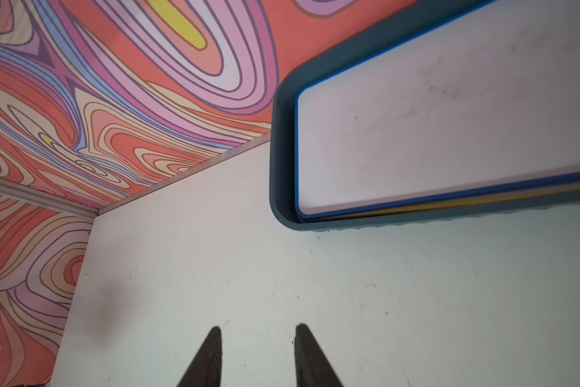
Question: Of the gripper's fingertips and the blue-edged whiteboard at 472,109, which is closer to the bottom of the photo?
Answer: the gripper's fingertips

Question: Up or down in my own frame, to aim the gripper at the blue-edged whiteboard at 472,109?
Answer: up

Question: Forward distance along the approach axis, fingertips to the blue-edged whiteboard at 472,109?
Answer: 201 millimeters

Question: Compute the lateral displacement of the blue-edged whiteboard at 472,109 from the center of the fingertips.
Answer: right by 222 millimeters

